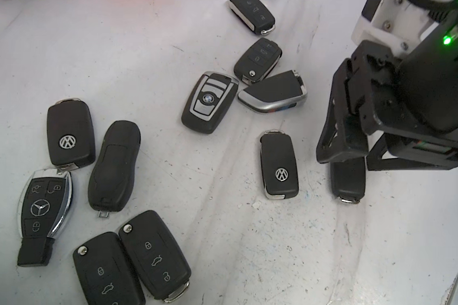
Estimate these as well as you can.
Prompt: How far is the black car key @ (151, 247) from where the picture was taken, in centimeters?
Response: About 20.9 centimeters.

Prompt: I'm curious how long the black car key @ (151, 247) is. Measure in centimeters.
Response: About 6.8 centimeters.

